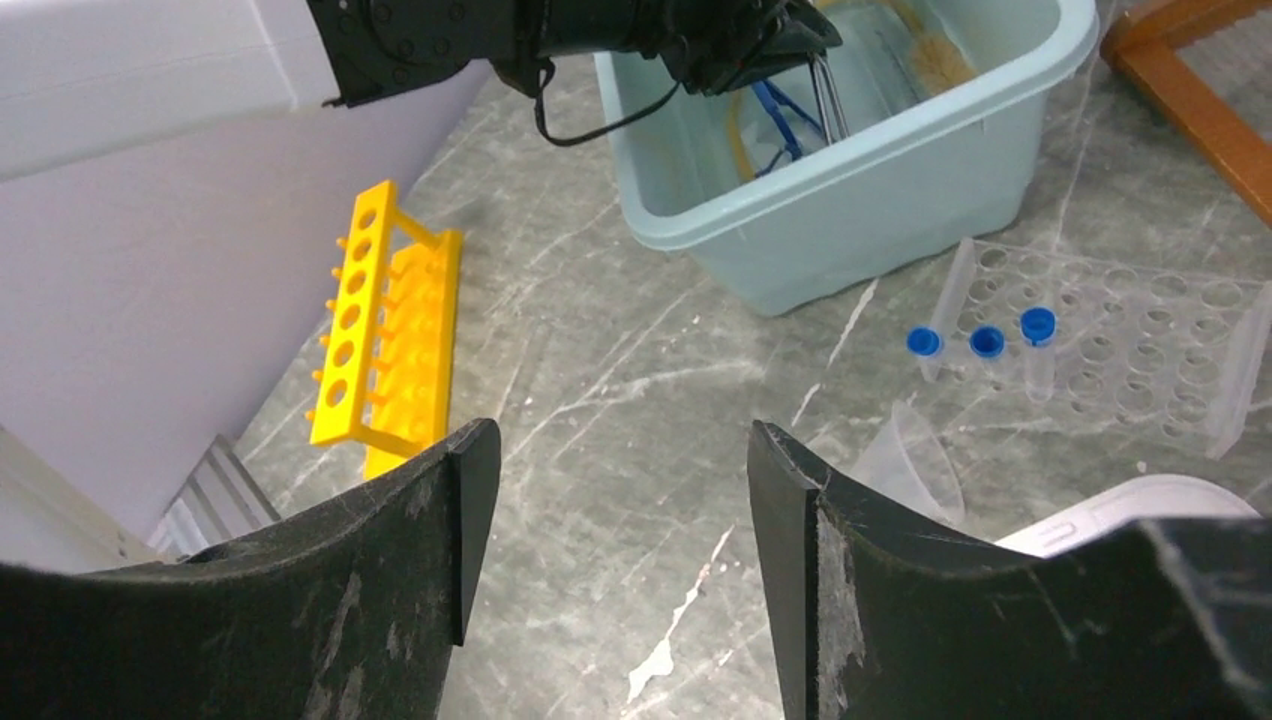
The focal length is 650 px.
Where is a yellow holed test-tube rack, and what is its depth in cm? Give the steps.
Pixel: (408, 420)
Edges: (333, 322), (451, 343)
Span in the image = √((451 − 333)² + (343 − 322)²) = 120 px
Real span ≈ 9.6 cm
Distance = focal length × real span / span in the image = 650 × 9.6 / 120 = 52.0 cm
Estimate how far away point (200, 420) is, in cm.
64.7
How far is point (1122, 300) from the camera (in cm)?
33.5
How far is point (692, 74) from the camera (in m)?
0.358
